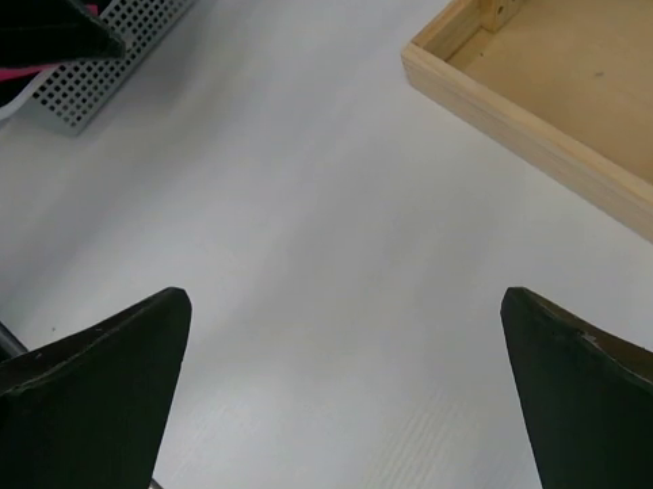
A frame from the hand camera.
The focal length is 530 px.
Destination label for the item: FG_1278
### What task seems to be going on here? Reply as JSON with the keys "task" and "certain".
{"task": "possibly moving items between the basket and the wooden box", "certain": false}

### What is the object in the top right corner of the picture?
It is a shallow, open box or tray made of light wood.

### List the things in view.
wooden box, grey perforated basket with dark and pink items, pale tabletop, dark gripper fingers

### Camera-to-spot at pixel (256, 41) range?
0.644m

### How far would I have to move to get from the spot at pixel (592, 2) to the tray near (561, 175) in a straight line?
0.205m

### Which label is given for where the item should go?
FG_1278

